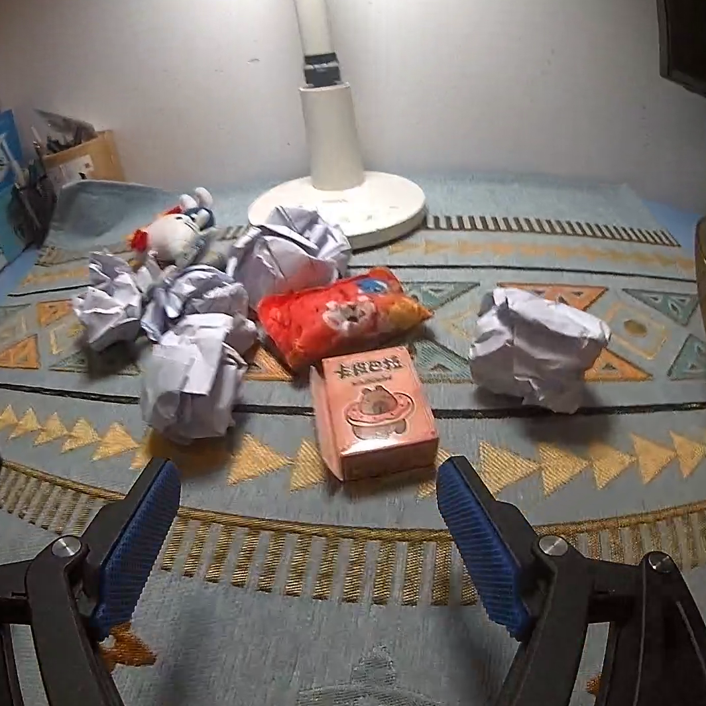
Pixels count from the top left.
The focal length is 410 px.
<question>open gripper how much for the orange box @ 376,424? [cm]</question>
<answer>4.6 centimeters.</answer>
<question>What's the range from the camera to the orange box @ 376,424? [cm]</question>
<answer>15.7 centimeters.</answer>
